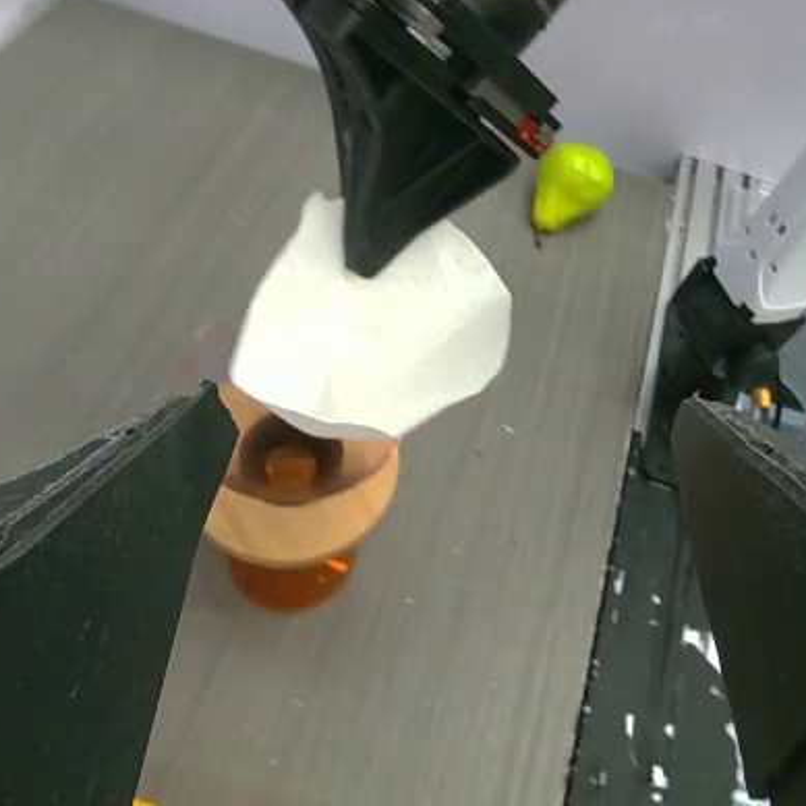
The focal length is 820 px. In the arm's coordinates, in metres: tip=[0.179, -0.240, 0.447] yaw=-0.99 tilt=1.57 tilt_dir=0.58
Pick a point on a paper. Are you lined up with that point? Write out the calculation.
Paper: at (351, 355)
Spot straight below the gripper: (360, 804)
Gap right in the image: about -0.022 m
Gap up in the image: about 0.097 m
Image right, in the arm's axes = (cos(yaw), sin(yaw)) = (cos(-0.99), sin(-0.99)) = (0.549, -0.836)
Image up, in the arm's axes = (-sin(yaw), cos(yaw)) = (0.836, 0.549)
Move = gap right * image right + gap up * image up = -0.022 * (0.549, -0.836) + 0.097 * (0.836, 0.549) = (0.069, 0.072) m
Target = tip + move = (0.179, -0.240) + (0.069, 0.072) = (0.248, -0.168) m
Distance to move = sqrt(0.069^2 + 0.072^2) = 0.100 m
Lined up (within 0.02 m)? 0.100 >= 0.02, so no
